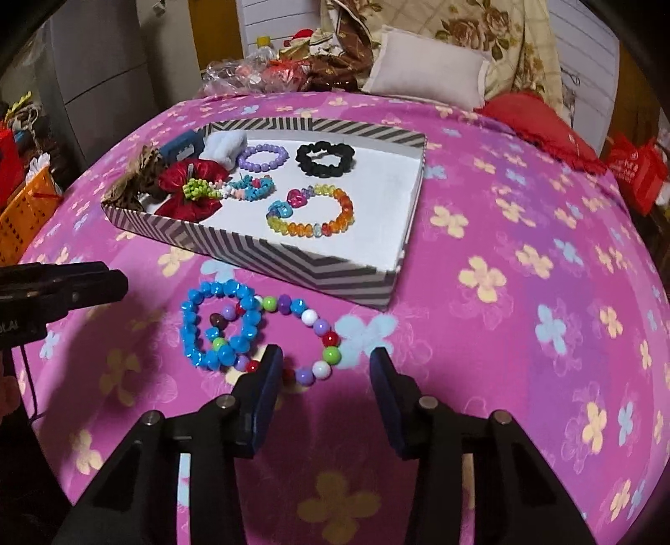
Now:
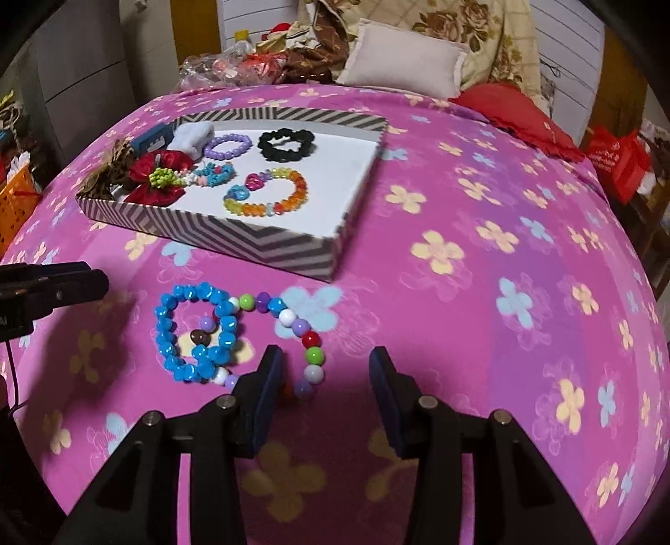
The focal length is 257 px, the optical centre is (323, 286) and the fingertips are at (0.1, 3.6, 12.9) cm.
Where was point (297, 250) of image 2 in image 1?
[356, 280]
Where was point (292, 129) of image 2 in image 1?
[330, 142]
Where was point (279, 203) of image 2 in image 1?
[326, 224]
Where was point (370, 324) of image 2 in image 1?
[424, 354]
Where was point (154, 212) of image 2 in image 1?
[194, 230]
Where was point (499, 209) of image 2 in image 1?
[534, 231]
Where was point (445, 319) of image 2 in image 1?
[490, 348]
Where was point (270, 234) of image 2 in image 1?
[329, 263]
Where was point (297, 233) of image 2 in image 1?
[360, 265]
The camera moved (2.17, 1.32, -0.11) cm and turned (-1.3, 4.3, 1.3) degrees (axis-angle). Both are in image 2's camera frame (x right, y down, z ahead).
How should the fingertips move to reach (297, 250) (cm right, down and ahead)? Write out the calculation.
In image 1: (356, 280)
Lens distortion: small
With the camera's turn undone = (356, 280) rotated by (1.3, -4.3, -1.3) degrees = (336, 274)
Shift in x = 336 - 297 = 39 px
Pixels from centre = 336 - 323 = 13 px
Depth = (focal length · move right - pixels from centre · move ahead) / shift = (257 · 2.17 - 13 · (-0.11)) / 39 = (557.69 - (-1.43)) / 39 = 559.12 / 39 = 14.3 cm
Right of the camera = (x - centre x) · depth / focal length = (297 - 323) · 14.3 / 257 = -1.4 cm
Down from the camera = (y - centre y) · depth / focal length = (250 - 286) · 14.3 / 257 = -2.0 cm
Offset = (right, down, depth) - fingertips = (-1.4, -2.0, 14.3) - (0.1, 3.6, 12.9) = (-1.5, -5.6, 1.4) cm
Would closing now pinch that exact spot? no
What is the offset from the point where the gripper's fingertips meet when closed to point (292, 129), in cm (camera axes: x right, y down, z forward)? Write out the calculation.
In image 1: (330, 142)
Lens distortion: too large to triangulate
Depth by eye ≈ 26.7 cm
Right of the camera ≈ -3.8 cm
Down from the camera ≈ -19.0 cm
Offset = (right, down, depth) - fingertips = (-3.8, -19.0, 26.7) - (0.1, 3.6, 12.9) = (-3.9, -22.6, 13.8) cm
Would closing now pinch that exact spot? no
